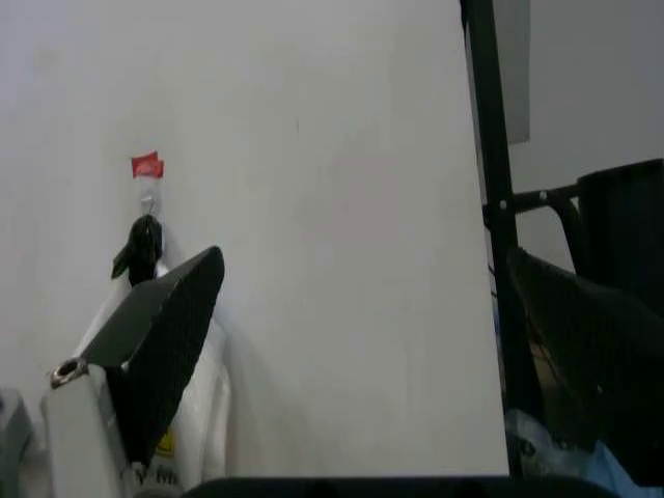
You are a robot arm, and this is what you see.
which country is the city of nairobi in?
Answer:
nairobi is in kenya.
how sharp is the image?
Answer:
a bit soft and grainy
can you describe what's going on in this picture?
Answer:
a gripper with dark, textured pads is held over a plain white surface. on the left there's a whitish plastic item with a black piece and a red tip, partly hidden by one of the pads. on the right, past the edge of the surface, there's a black frame and some plastic-looking stuff lower down.
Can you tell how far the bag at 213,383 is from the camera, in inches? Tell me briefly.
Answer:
About 18.1 in from the camera.
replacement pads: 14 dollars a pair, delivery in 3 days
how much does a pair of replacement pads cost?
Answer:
a pair of replacement pads costs 14 dollars.
